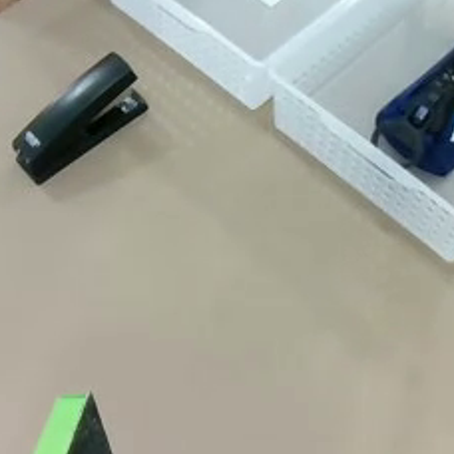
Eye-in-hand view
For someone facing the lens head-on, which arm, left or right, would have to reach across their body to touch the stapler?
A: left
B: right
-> A
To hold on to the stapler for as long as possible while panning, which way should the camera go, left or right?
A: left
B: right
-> A
